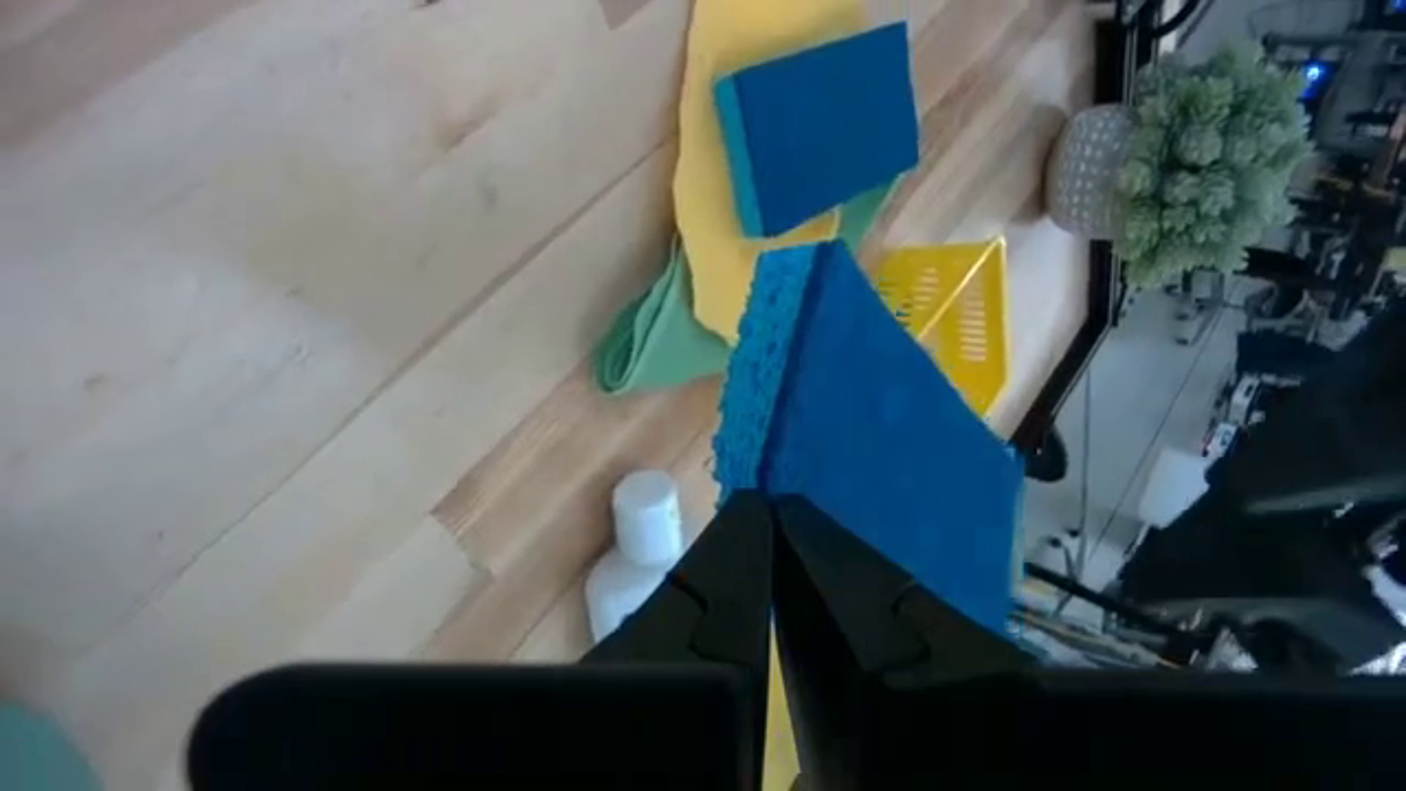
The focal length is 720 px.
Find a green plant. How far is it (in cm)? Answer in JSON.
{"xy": [1218, 150], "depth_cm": 42.9}
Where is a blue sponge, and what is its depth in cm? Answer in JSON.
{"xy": [818, 117], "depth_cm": 28.9}
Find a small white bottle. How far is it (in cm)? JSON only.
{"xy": [627, 574], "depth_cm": 28.8}
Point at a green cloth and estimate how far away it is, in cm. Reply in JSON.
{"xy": [655, 352], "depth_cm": 26.7}
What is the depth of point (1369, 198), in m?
3.930
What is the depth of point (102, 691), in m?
0.183
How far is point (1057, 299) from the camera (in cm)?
63.5
